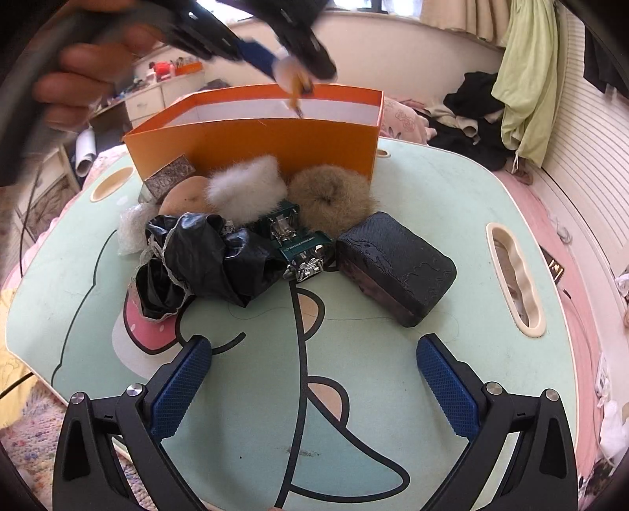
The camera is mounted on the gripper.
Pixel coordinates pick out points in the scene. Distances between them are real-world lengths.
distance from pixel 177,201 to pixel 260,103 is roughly 16.2 cm
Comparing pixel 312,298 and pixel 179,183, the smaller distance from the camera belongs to pixel 312,298.
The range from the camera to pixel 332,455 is 8.2 cm.
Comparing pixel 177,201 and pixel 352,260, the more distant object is pixel 177,201.
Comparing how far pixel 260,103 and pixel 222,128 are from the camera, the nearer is pixel 222,128.
